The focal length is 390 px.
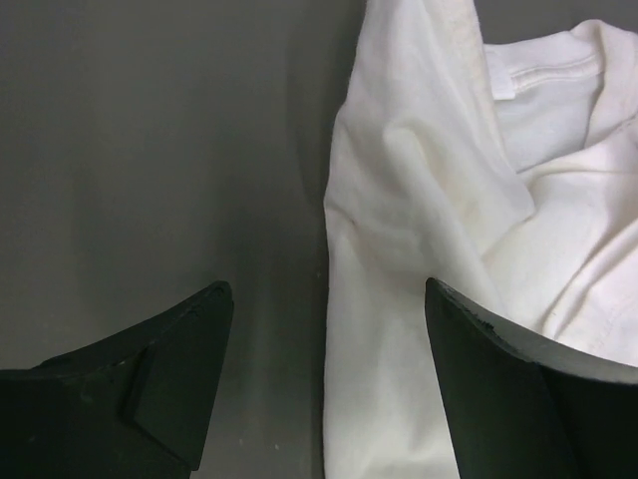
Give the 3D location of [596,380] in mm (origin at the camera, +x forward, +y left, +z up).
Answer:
(53, -38, -19)

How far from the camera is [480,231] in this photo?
0.14 metres

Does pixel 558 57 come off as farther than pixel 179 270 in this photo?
Yes

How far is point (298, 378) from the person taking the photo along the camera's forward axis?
16.1 centimetres

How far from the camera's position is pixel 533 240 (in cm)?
17.3

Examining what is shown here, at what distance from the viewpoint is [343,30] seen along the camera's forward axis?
179 mm

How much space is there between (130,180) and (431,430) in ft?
0.52

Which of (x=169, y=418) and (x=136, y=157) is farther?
(x=136, y=157)

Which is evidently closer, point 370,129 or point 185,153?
point 370,129

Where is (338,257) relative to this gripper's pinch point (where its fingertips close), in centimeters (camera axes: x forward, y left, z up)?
(0.4, -0.5, 1.2)

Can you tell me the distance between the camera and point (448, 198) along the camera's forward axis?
0.451ft

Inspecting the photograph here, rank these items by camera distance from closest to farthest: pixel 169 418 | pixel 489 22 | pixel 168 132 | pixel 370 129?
pixel 169 418 → pixel 370 129 → pixel 168 132 → pixel 489 22

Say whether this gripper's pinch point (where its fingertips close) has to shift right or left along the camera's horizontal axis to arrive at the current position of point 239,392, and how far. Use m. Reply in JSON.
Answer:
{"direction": "left", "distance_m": 0.035}

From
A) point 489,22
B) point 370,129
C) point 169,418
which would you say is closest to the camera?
point 169,418

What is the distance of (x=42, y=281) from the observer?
5.55 inches

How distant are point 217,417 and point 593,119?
0.23 metres

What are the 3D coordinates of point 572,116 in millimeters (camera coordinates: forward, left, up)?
(201, -130, 65)

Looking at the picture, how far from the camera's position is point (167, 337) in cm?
9.1

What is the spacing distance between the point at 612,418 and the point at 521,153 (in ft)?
0.53

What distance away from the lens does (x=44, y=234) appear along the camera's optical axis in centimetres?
14.2

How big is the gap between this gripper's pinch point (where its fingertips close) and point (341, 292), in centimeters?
0.7

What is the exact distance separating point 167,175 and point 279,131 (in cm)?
5.0

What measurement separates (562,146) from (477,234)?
0.304 ft

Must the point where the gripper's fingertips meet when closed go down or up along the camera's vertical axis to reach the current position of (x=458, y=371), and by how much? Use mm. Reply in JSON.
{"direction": "down", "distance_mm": 18}

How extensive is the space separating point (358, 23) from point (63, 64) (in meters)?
0.13

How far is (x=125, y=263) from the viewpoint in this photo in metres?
0.15

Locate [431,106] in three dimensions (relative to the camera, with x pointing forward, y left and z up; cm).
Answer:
(13.4, -3.7, 4.6)
